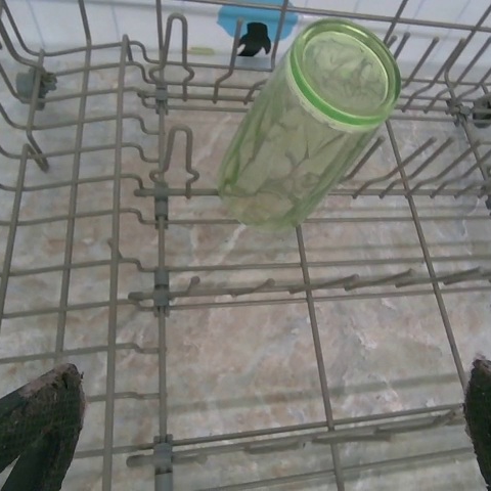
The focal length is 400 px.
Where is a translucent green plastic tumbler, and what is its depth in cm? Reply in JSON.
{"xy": [319, 107], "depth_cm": 19.2}
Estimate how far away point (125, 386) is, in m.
0.285
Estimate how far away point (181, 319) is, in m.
0.312
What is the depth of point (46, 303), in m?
0.300
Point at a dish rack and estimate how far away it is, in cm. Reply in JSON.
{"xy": [31, 191], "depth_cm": 33.7}
